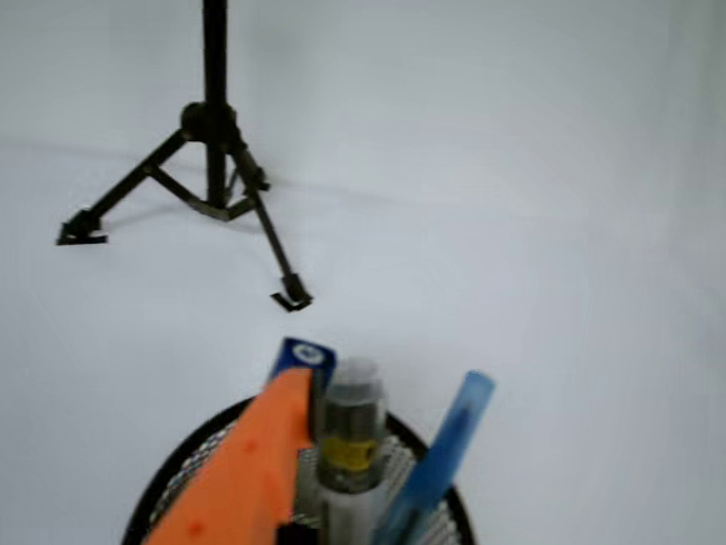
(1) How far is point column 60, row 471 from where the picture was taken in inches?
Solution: roughly 7.8 inches
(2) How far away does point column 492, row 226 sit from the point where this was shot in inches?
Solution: roughly 17.6 inches
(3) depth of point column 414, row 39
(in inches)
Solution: roughly 14.3 inches
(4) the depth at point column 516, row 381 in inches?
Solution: roughly 11.9 inches
